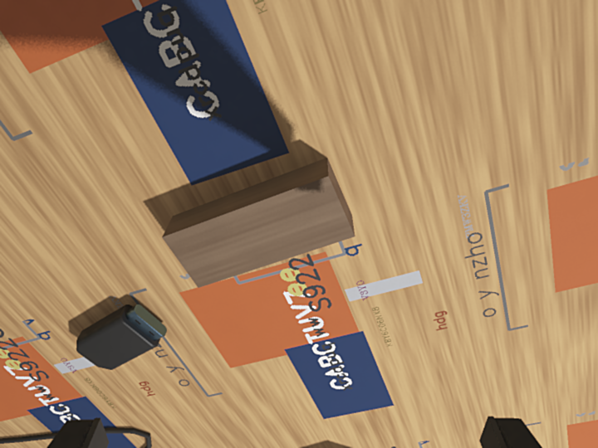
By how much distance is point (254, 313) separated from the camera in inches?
8.71

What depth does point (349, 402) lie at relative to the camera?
0.258 metres

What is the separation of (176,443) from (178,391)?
54 mm

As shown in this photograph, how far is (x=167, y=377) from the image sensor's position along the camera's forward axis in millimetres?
250

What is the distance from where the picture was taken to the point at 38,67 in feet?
0.520

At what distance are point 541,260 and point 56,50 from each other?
0.211 m

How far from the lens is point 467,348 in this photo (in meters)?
0.231

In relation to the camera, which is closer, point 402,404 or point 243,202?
point 243,202

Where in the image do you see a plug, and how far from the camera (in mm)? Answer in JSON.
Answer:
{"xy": [120, 337], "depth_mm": 216}

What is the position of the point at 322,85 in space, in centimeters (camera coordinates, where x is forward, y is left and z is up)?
(15.9, -0.8, 4.9)

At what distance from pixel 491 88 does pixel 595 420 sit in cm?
22.0

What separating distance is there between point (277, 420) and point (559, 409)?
0.536 feet

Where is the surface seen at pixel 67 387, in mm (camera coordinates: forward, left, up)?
(257, 134, -94)

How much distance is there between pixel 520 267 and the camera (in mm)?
201

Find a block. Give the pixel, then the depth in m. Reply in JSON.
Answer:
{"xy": [261, 225], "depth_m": 0.173}

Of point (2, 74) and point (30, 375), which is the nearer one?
point (2, 74)

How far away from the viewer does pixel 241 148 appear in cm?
17.3

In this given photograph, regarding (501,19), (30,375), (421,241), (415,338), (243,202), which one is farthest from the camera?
(30,375)

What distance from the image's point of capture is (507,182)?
178 mm
